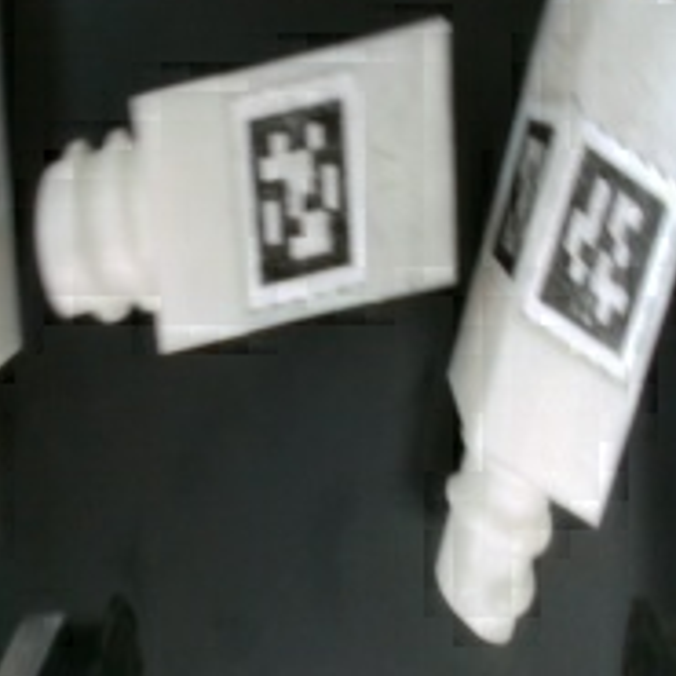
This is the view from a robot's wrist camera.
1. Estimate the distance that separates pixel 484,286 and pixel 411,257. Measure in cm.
2.9 cm.
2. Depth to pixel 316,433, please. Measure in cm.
15.5 cm.
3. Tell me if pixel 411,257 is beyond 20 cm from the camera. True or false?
False.
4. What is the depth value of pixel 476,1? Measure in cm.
14.0 cm.
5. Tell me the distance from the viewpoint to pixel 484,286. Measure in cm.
13.8 cm.
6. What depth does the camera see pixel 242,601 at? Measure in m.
0.161 m.
